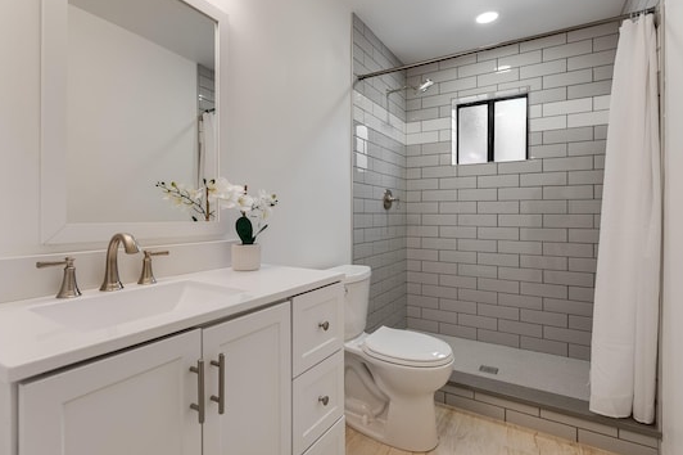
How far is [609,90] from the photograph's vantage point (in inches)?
101

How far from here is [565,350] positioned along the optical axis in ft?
8.85

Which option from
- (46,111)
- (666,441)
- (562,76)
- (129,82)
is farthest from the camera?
(562,76)

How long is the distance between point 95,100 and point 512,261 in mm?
2821

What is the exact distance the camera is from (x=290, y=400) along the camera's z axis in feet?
3.56

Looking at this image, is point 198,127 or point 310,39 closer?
point 198,127

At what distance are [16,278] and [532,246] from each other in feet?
9.78

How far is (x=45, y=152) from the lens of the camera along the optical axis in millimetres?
995

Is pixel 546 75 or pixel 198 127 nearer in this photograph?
pixel 198 127

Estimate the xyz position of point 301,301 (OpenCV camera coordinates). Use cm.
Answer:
(-13, 23, 114)

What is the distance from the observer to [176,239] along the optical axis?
135cm

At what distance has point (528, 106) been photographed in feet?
9.29

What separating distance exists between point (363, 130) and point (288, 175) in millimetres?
948

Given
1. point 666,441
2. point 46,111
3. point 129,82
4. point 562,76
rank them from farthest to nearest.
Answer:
point 562,76
point 666,441
point 129,82
point 46,111

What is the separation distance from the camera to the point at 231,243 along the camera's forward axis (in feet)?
5.01

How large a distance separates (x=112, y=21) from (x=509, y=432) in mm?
2479

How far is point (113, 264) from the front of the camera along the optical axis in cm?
107

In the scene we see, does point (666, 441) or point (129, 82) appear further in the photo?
point (666, 441)

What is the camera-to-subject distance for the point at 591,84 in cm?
262

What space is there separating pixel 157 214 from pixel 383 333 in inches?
52.1

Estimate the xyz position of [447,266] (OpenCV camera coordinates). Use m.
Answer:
(0.90, 0.34, 3.13)

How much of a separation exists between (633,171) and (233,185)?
6.06 feet

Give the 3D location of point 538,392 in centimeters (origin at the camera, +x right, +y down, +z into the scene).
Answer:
(110, 92, 205)
